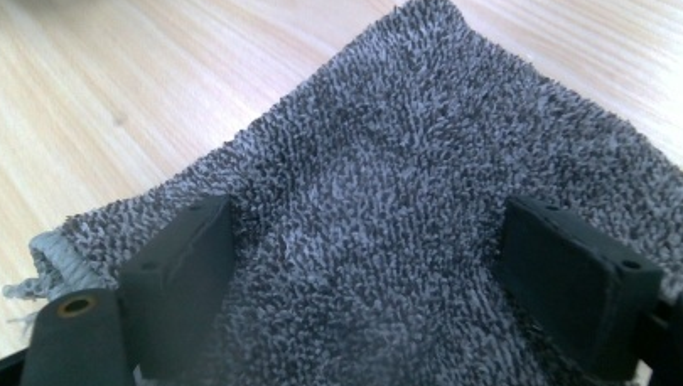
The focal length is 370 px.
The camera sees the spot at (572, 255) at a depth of 3 inches.
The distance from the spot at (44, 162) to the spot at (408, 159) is 5 inches.
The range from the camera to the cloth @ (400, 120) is 5 inches.
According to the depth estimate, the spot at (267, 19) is 6 inches from the camera.
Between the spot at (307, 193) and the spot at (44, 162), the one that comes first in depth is the spot at (307, 193).
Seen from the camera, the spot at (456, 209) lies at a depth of 4 inches.
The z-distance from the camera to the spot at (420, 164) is 4 inches.
